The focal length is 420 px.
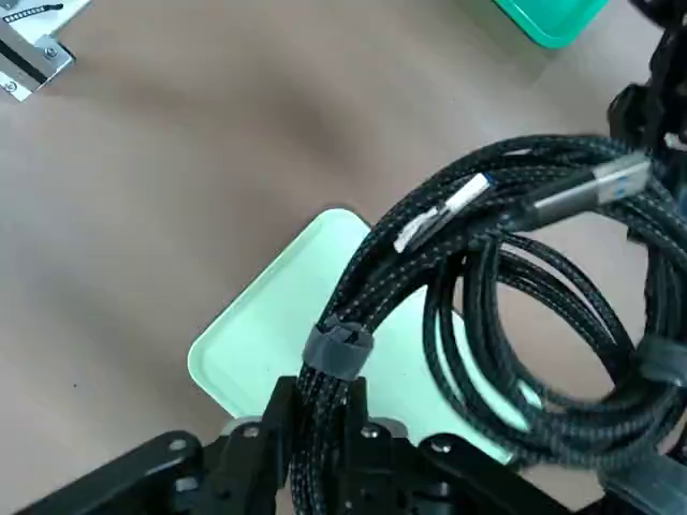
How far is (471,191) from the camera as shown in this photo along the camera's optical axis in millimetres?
130

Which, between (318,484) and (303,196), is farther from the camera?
(303,196)

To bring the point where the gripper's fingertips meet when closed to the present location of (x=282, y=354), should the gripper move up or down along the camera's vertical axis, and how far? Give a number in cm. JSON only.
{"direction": "down", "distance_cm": 5.7}

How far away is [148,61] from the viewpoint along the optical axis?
1.586 ft

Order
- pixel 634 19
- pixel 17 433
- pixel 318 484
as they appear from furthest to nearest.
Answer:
pixel 634 19
pixel 17 433
pixel 318 484

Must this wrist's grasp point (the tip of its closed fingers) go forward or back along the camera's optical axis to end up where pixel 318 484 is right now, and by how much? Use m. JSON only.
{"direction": "back", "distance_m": 0.022}

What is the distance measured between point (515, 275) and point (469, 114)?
1.415ft

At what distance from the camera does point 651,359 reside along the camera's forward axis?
5.80 inches

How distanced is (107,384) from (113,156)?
0.853 ft

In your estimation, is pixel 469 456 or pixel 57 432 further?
pixel 57 432

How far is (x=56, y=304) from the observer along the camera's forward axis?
1.512ft

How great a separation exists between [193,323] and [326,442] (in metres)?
0.382

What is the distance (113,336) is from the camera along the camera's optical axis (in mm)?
467

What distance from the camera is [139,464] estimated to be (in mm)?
95

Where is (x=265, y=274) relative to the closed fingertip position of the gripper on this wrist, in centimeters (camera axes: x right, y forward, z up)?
(-8.5, 33.1, 3.8)

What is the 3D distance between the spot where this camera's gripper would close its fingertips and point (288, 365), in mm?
346

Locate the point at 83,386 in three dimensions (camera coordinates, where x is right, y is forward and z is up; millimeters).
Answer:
(-293, 461, -138)

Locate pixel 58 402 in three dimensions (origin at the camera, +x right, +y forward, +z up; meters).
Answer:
(-0.318, 0.458, -0.155)

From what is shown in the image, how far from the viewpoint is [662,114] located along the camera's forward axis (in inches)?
9.20

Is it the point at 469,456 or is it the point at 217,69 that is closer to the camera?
the point at 469,456

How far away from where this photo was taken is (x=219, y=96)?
1.615 ft

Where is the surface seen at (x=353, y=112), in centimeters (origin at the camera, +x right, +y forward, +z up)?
(1.0, 51.2, 18.6)

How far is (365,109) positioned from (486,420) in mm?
443

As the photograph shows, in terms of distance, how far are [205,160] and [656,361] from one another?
18.30 inches

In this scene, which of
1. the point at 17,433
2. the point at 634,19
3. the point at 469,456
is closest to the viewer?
the point at 469,456

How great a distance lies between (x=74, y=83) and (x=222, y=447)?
52.7 centimetres

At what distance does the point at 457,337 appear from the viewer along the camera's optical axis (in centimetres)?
37.6
